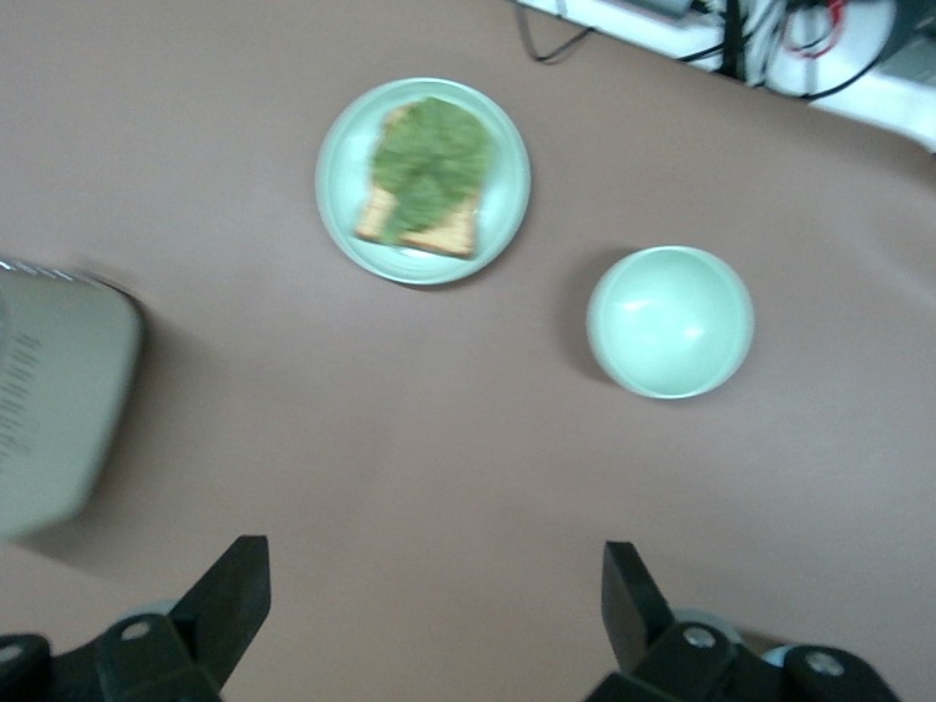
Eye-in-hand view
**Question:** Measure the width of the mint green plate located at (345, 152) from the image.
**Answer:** 20.7 cm

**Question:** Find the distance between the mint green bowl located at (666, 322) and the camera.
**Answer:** 54.3 cm

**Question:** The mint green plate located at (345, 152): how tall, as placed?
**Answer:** 2.2 cm

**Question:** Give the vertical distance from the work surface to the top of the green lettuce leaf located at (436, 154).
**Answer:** 4.1 cm

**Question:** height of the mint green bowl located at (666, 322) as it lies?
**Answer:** 5.3 cm

